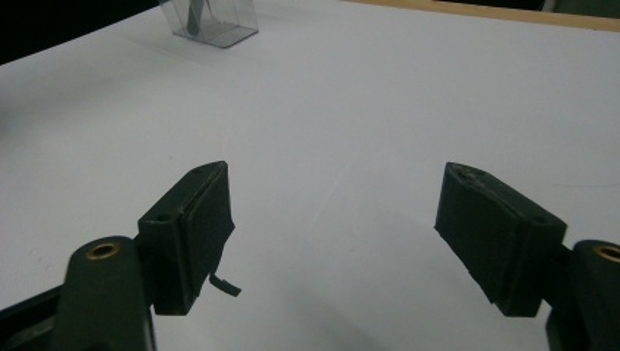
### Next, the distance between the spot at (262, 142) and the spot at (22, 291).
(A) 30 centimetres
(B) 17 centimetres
B

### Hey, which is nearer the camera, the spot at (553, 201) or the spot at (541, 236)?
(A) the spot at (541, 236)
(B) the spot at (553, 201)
A

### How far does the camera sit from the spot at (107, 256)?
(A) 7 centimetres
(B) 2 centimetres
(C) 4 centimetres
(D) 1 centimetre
A

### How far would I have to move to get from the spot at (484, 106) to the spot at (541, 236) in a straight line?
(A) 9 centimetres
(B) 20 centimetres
B

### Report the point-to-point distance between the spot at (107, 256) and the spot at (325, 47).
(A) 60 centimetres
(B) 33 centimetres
B

